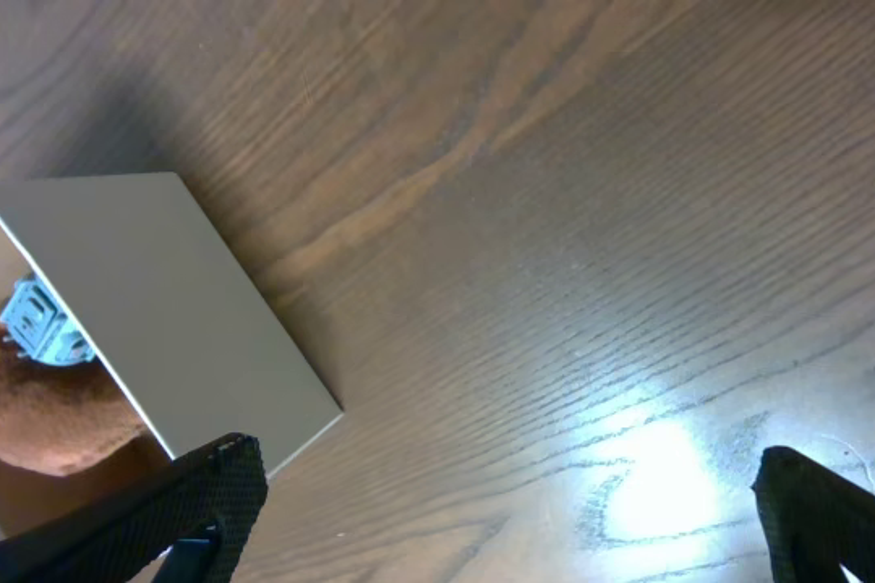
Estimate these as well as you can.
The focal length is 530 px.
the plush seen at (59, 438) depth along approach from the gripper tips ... 169 millimetres
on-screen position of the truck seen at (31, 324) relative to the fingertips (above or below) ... above
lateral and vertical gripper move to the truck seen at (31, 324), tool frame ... 264 millimetres to the left; 66 millimetres down
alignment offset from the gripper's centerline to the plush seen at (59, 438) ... 264 millimetres to the left; 136 millimetres down
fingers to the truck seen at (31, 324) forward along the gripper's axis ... 180 millimetres
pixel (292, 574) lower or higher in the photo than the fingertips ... lower
